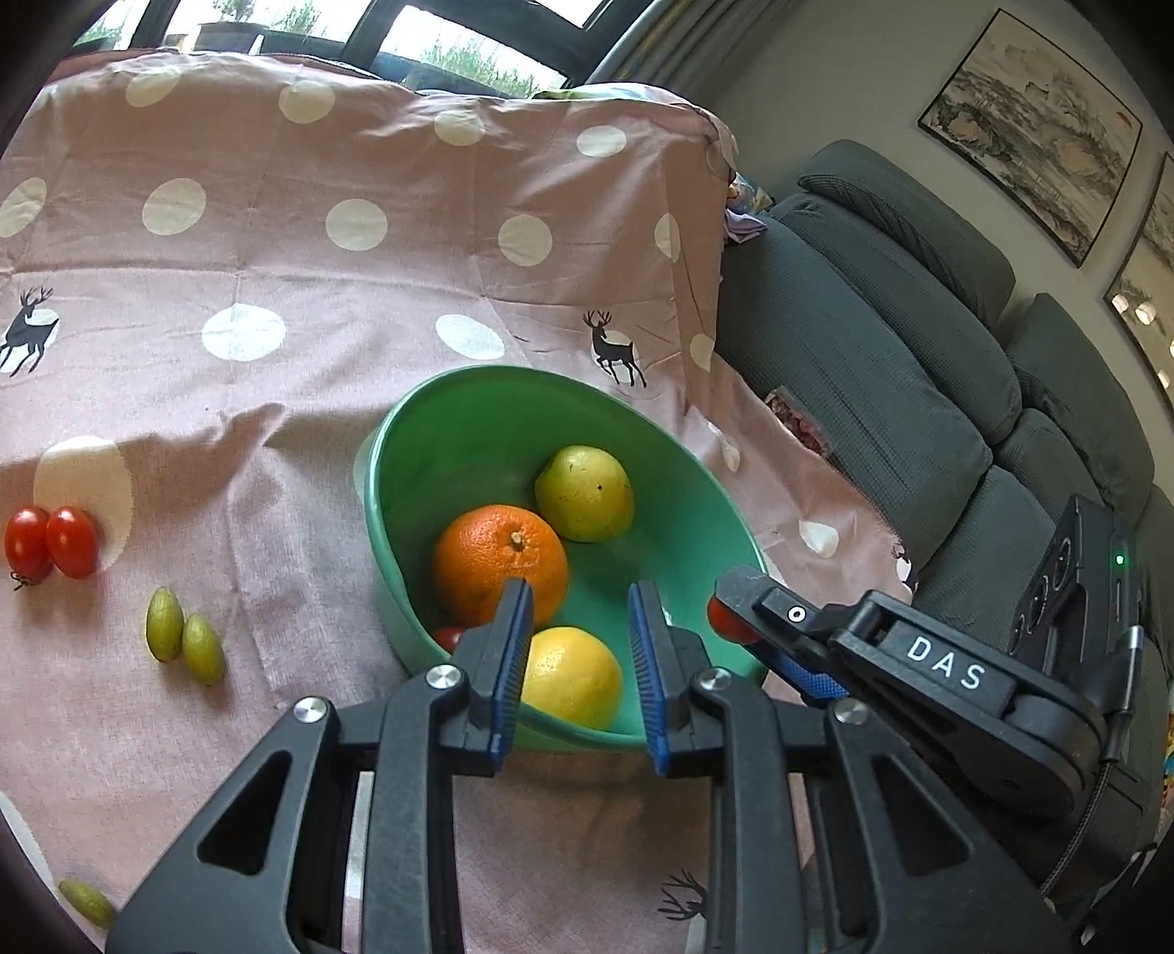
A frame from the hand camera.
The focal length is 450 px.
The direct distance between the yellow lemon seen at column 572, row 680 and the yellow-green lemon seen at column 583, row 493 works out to 10.7 centimetres.
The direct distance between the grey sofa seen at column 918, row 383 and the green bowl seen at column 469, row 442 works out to 70.5 centimetres.
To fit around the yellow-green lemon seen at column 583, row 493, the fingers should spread 5.5 centimetres.
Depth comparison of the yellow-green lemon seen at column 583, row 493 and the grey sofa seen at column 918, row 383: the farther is the grey sofa.
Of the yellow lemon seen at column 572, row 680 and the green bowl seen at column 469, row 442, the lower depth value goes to the yellow lemon.
